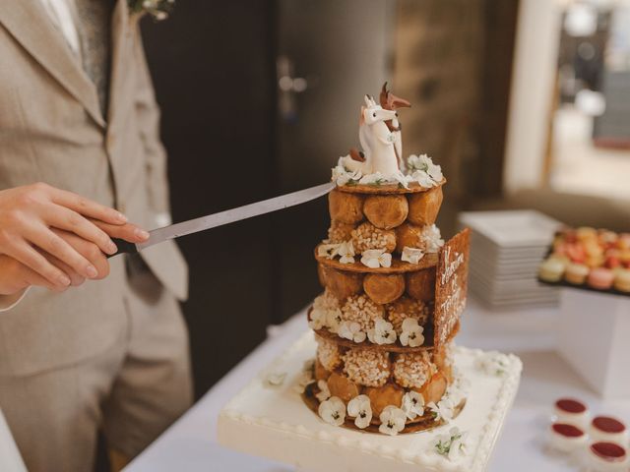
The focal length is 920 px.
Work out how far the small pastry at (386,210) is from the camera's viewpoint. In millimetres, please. 932 millimetres from the camera.
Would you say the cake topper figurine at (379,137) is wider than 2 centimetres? Yes.
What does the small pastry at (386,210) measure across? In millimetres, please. Something like 45 millimetres.
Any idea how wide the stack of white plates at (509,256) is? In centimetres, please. That'd be about 15.7 centimetres.
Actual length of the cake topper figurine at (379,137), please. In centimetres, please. It's 9.6 centimetres long.
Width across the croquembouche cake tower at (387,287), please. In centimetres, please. roughly 14.8 centimetres
